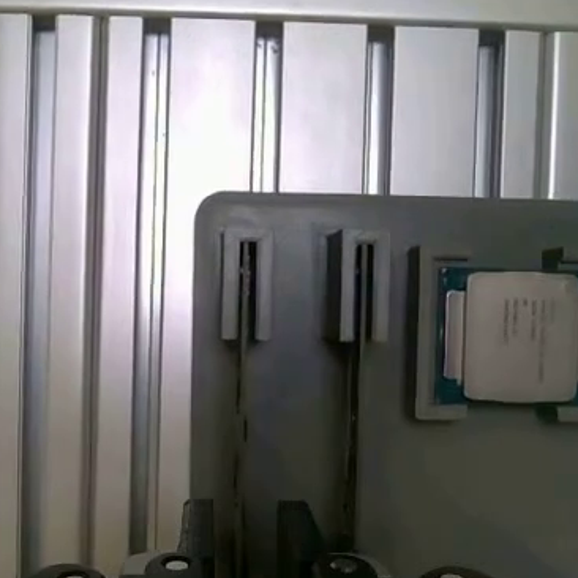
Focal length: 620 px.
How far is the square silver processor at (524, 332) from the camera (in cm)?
20.2
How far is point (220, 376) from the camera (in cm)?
21.4
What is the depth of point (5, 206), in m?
0.222
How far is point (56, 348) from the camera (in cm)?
22.2
